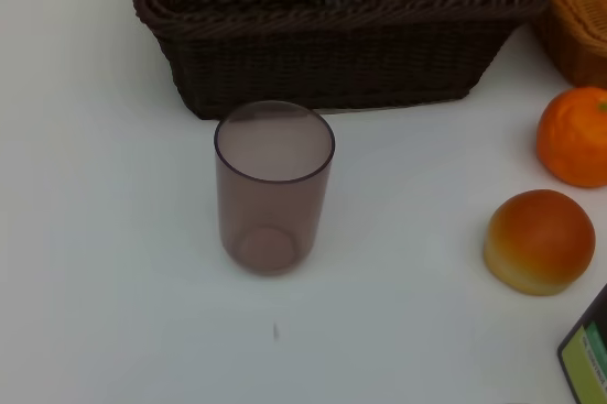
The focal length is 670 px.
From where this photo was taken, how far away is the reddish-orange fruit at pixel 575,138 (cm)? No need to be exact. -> around 47 centimetres
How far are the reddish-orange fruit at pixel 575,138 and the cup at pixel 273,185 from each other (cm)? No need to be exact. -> around 25 centimetres
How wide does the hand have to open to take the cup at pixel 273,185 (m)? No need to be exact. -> around 0.06 metres
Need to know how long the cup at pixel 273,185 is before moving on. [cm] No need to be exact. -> around 11 centimetres
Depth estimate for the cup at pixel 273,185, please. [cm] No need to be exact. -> around 35 centimetres
